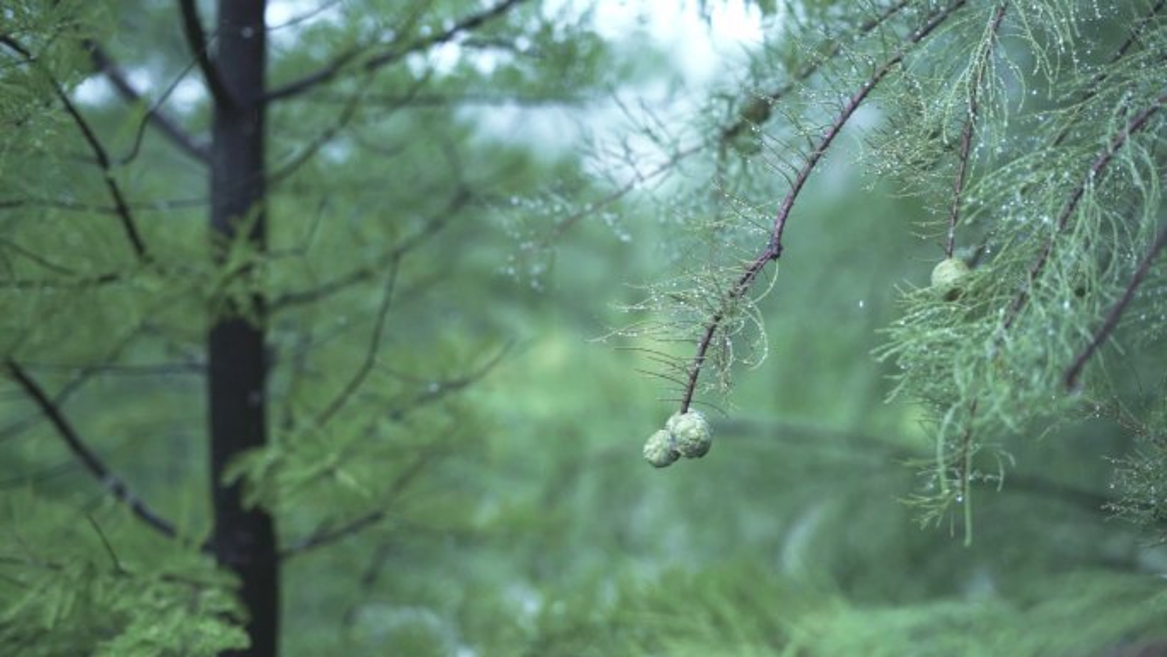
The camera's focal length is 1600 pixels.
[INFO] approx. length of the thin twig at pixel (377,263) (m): 0.46
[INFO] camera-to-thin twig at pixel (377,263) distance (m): 3.20
